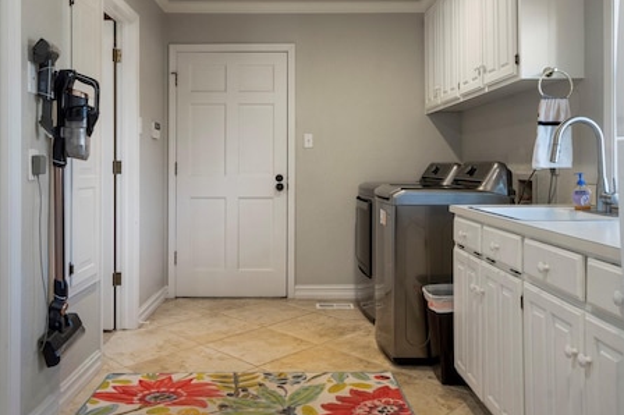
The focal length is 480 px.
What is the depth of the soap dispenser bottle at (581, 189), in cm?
218.0
